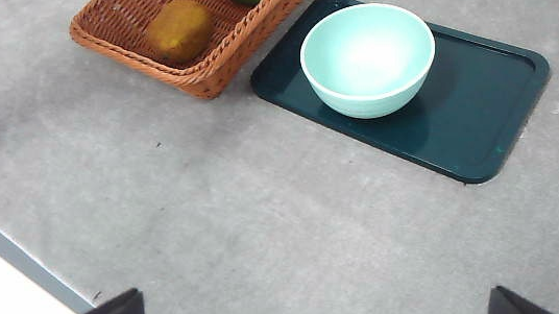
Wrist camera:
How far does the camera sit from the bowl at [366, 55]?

18.7 inches, roughly.

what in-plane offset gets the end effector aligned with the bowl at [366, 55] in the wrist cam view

Jog 2.0 inches to the right and 1.0 inches up.

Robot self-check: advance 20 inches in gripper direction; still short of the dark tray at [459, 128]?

nope

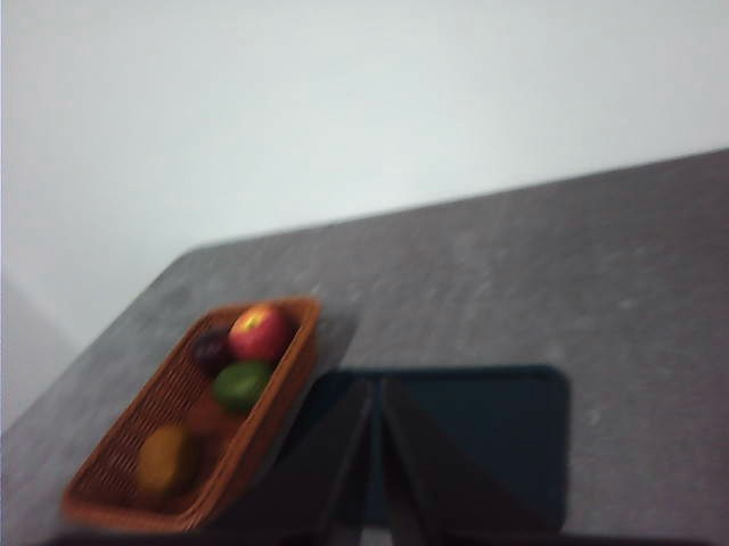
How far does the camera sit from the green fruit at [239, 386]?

21.0 inches, roughly.

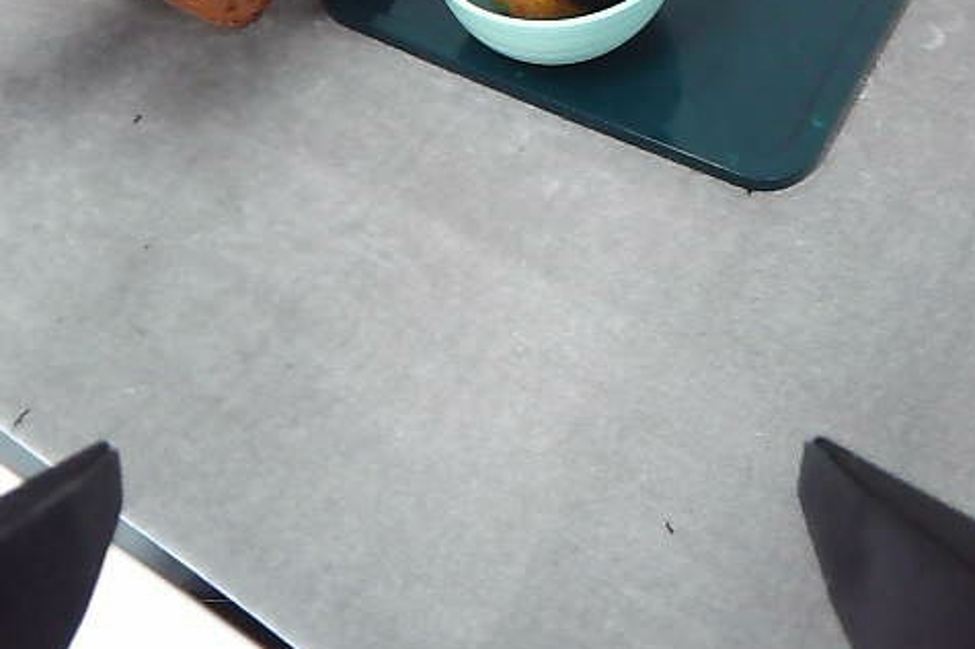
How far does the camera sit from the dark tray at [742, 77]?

16.8 inches, roughly.

